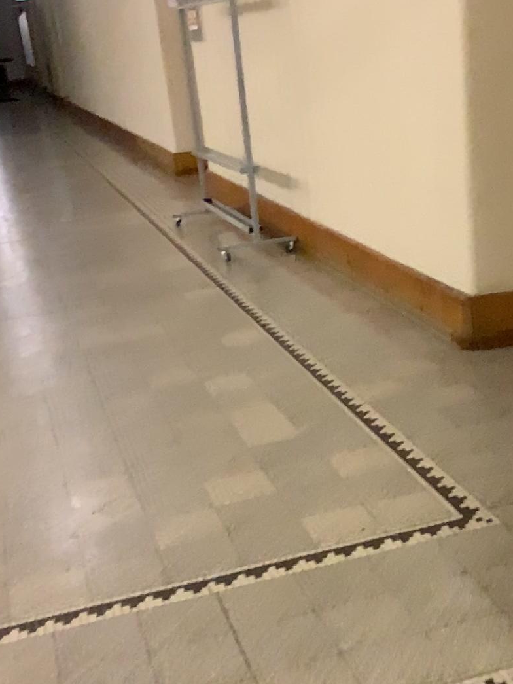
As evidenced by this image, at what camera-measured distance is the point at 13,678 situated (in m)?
2.33

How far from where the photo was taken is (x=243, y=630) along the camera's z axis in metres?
2.41

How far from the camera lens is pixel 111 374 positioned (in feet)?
14.4

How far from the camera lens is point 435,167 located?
437cm

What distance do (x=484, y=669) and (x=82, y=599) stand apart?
1.05 meters

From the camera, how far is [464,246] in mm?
4159

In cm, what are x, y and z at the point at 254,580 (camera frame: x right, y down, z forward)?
(-1, 61, 264)

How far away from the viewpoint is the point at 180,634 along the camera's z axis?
243 cm

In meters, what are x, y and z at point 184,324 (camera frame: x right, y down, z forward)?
(-0.33, -0.08, 4.96)

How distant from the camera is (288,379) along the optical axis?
4.10 metres

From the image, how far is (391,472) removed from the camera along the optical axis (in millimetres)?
3157

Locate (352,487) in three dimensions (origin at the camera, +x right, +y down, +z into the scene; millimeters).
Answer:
(285, 434, 3092)

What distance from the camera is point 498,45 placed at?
3941mm
